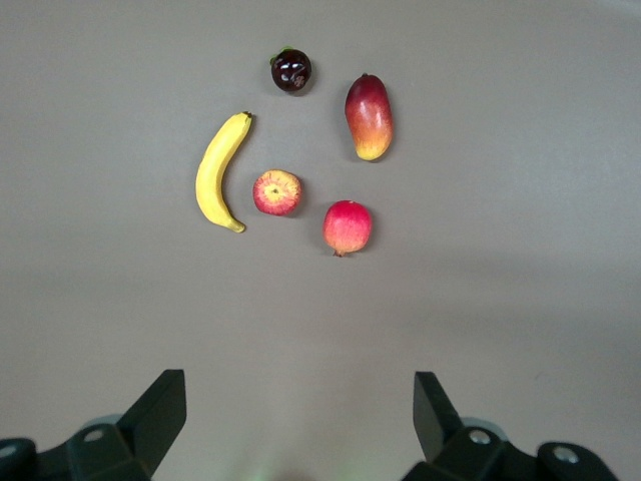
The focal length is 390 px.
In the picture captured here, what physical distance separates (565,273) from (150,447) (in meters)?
0.659

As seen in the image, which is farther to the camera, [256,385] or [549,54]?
[256,385]

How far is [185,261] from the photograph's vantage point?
0.676 meters

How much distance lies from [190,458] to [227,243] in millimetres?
419

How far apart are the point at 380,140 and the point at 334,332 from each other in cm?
32.3

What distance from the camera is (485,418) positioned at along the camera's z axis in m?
0.657

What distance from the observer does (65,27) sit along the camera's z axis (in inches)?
25.34

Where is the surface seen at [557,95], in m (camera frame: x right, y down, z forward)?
(0.354, -0.226, 0.583)

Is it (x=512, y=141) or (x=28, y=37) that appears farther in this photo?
(x=28, y=37)

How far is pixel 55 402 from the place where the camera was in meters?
0.738

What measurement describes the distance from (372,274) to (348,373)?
180 mm

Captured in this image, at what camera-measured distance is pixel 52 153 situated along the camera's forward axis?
675 mm

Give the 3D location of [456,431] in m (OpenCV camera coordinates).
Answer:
(0.039, 0.055, 0.113)

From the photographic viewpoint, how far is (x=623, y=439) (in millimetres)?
638

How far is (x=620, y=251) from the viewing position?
0.601m

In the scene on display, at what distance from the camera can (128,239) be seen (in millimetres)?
681

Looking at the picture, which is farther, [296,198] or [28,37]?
[28,37]

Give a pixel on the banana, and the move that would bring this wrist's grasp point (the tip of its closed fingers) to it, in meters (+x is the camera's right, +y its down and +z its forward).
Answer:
(220,169), offset (-0.154, -0.182, 0.454)
